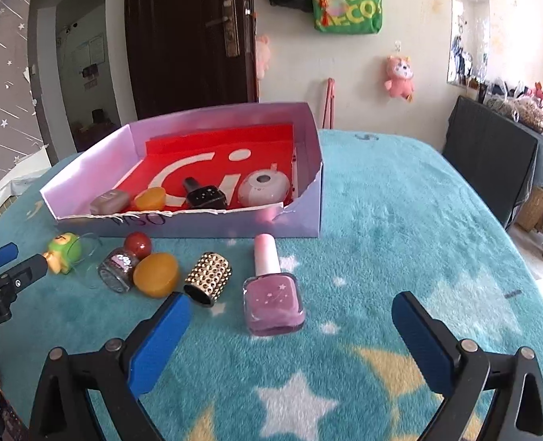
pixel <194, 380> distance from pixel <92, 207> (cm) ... 22.7
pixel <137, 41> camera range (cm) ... 88.9
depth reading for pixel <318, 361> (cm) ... 11.8
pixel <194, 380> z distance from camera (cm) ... 11.2
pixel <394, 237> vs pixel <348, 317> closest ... pixel <348, 317>
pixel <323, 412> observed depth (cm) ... 9.4
